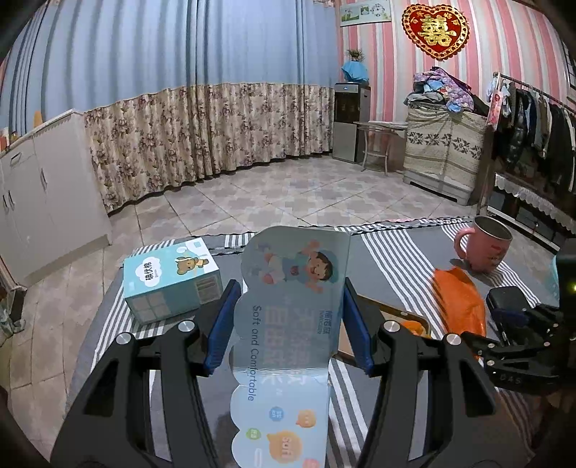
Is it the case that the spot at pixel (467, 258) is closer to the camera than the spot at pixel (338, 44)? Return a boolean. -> true
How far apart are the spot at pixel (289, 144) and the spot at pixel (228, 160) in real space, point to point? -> 0.80 meters
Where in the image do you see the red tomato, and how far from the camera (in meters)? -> no red tomato in this image
